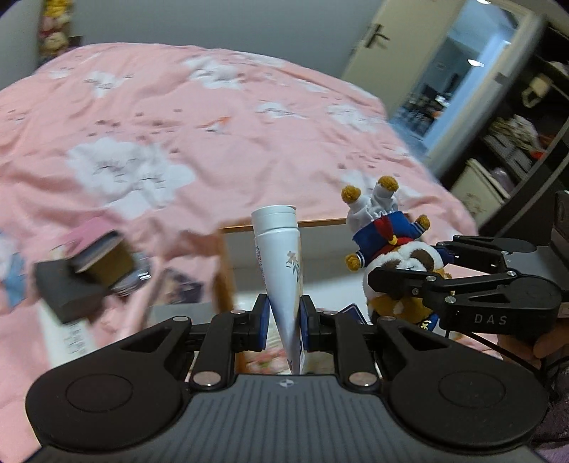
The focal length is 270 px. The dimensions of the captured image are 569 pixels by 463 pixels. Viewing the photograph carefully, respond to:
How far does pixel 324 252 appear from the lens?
15.47 inches

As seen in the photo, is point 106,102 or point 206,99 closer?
point 106,102

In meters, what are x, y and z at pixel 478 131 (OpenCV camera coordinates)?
(1.289, -0.694, 1.307)

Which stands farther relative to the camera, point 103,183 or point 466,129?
point 466,129

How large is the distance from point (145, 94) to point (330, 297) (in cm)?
59.6

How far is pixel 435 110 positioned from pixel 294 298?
9.460ft

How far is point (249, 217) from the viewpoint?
38.3 centimetres

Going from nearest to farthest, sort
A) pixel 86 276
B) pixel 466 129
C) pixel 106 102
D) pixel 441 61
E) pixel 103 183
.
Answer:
1. pixel 86 276
2. pixel 103 183
3. pixel 106 102
4. pixel 466 129
5. pixel 441 61

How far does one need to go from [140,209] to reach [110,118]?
0.24 metres

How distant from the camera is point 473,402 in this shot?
1.59 inches

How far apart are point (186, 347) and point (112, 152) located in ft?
1.39

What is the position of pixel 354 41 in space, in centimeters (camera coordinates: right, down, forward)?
(45.6, -127.1, 135.3)

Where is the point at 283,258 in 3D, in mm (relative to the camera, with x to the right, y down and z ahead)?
(0, 11, 128)

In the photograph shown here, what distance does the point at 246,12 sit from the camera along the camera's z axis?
1.09 m

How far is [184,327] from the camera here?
3.32 inches

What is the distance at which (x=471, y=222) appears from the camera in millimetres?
608

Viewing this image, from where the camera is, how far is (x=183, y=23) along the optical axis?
104.2 centimetres

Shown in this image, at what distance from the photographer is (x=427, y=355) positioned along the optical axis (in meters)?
0.06

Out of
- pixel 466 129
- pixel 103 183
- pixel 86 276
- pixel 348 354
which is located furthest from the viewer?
pixel 466 129

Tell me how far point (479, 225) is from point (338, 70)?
1.40m

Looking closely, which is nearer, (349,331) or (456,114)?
(349,331)

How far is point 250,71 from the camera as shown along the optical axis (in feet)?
2.52

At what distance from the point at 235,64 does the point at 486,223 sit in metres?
1.66
